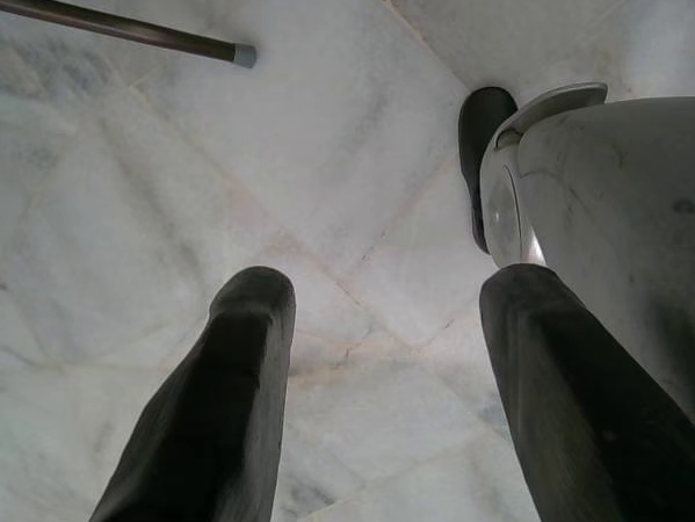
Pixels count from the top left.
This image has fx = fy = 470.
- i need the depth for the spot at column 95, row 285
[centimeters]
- 74 centimeters
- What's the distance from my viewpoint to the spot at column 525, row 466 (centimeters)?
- 8 centimeters
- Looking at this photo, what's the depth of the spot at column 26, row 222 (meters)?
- 0.73 meters
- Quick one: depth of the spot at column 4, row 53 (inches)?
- 25 inches
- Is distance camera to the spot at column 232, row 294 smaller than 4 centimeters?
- nope
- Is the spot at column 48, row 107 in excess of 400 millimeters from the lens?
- yep
